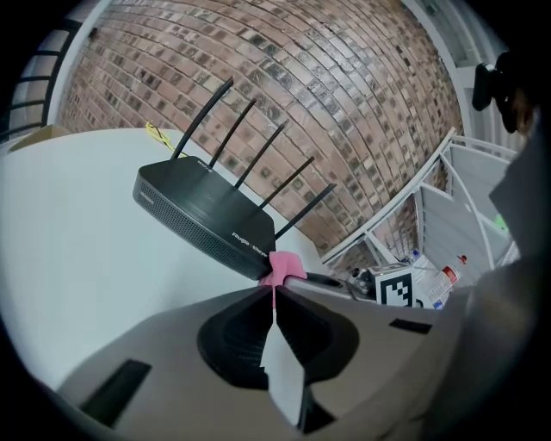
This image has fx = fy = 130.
Work out how much farther the surface at (298, 220) lies from the camera than the surface at (185, 226) does. (Unit: centimetres) Format: JSON

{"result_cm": 14.4}

So how far is the cloth at (281, 267) from the router at (202, 207) in centimetres? Format: JSON

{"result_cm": 15.0}

Say which is nearer to the lens: the surface at (365, 226) or the cloth at (281, 267). Format: JSON

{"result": "cloth at (281, 267)"}

